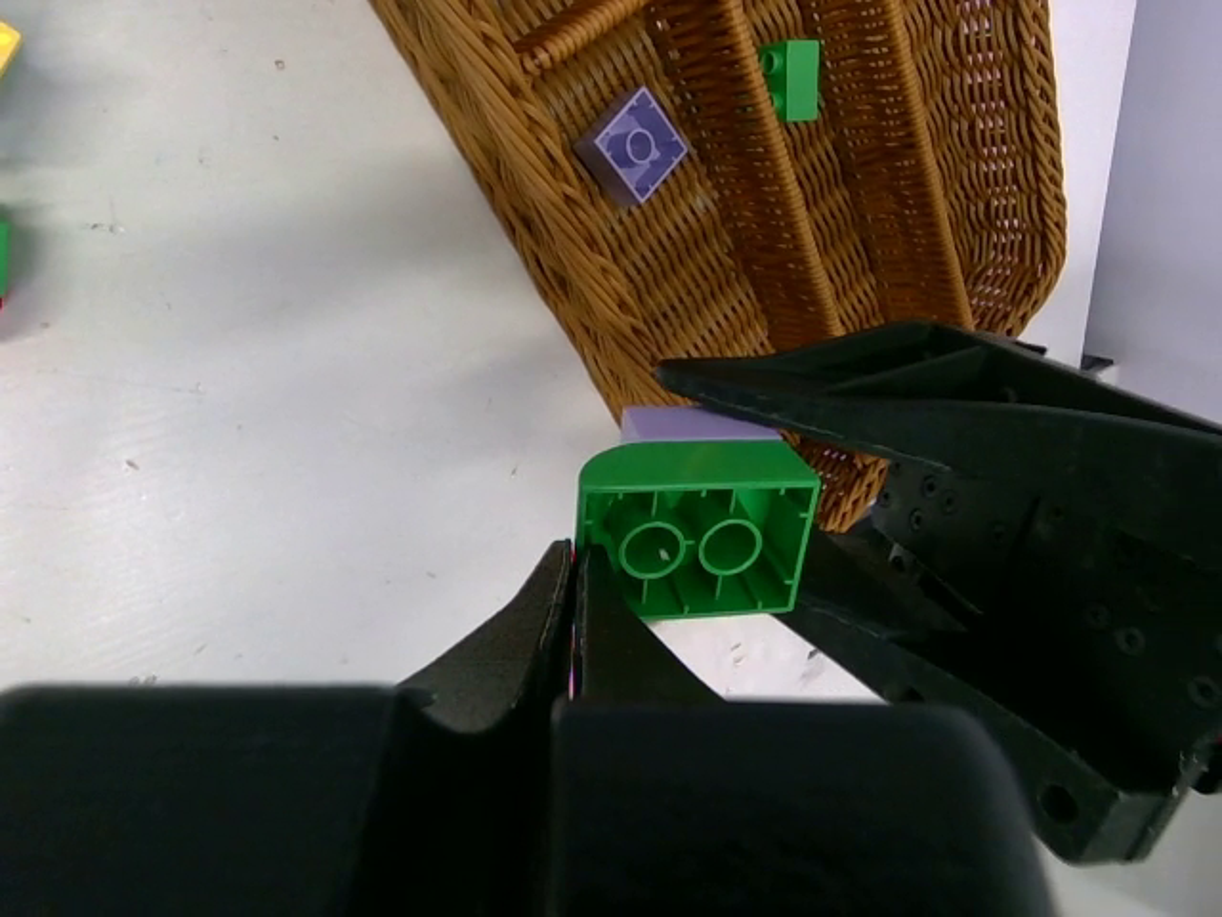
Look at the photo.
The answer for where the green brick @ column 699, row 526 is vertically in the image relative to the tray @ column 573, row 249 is down.
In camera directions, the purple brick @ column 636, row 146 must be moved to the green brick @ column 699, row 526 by 7mm right, 139mm down and 150mm back.
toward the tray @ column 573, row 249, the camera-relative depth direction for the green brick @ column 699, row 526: farther
